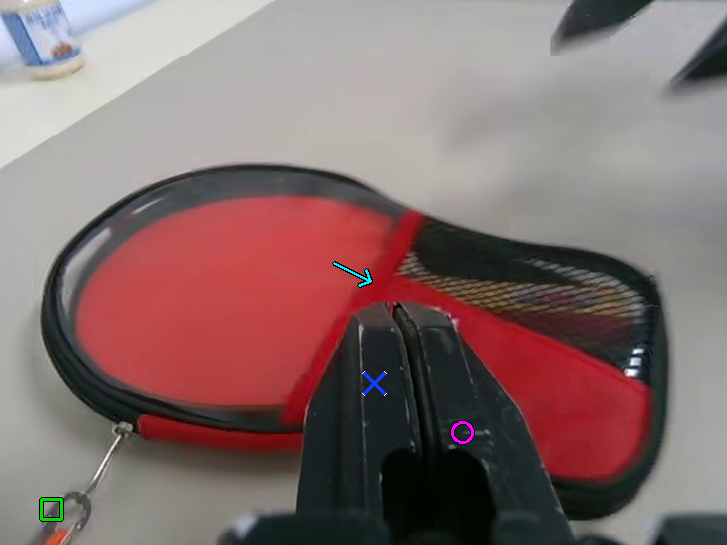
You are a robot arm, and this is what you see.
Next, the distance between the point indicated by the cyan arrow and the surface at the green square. 149 millimeters
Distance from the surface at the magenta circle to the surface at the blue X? 13 millimeters
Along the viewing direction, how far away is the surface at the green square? 173 millimeters
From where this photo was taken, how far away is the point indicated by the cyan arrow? 215 millimeters
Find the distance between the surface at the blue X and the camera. 67 millimeters
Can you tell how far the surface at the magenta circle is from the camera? 61 millimeters
